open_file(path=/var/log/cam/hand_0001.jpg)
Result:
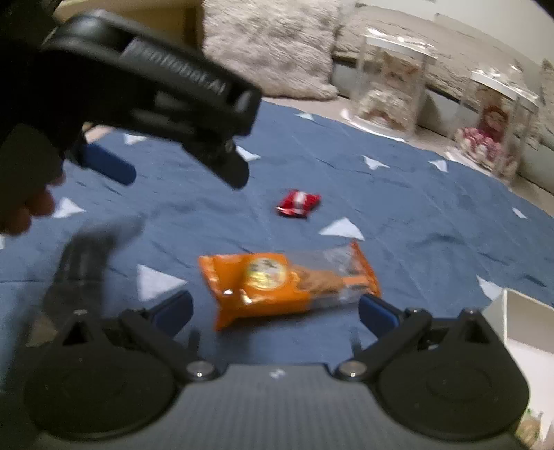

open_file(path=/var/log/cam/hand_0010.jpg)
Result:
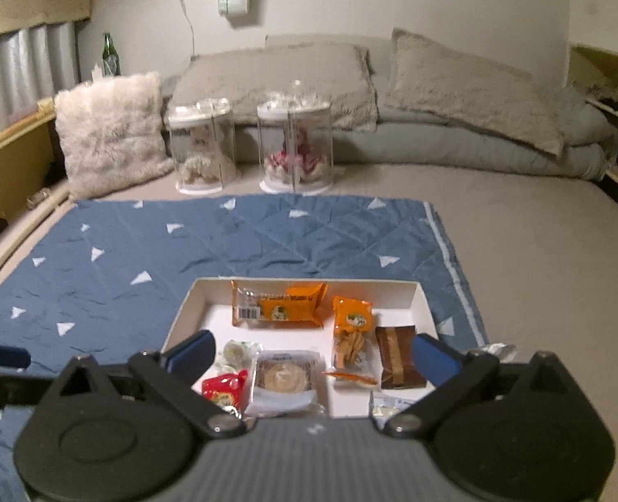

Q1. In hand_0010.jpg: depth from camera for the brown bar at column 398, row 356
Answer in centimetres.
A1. 34.4 cm

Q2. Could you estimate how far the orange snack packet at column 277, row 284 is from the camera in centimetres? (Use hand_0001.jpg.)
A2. 17.6 cm

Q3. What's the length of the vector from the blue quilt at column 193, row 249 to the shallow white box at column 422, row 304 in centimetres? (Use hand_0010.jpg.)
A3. 41.8 cm

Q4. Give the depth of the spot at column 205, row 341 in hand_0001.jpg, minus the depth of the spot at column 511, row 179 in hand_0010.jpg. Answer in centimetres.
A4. -68.7 cm

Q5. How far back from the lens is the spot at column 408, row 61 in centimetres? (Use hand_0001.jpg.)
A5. 39.9 cm

